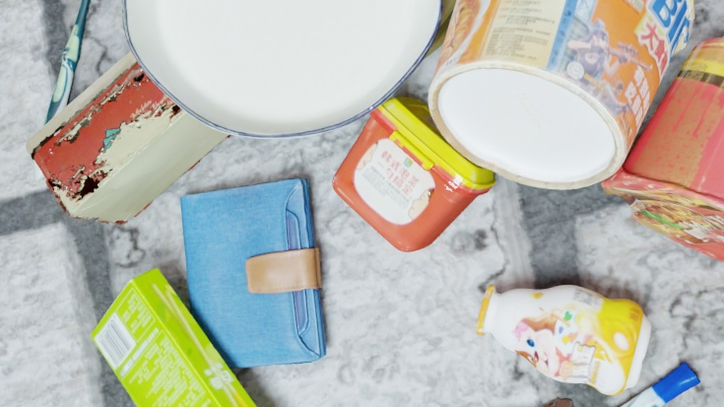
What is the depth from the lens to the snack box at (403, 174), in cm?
61.7
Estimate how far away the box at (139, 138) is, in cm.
65.1
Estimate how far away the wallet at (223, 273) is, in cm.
65.6
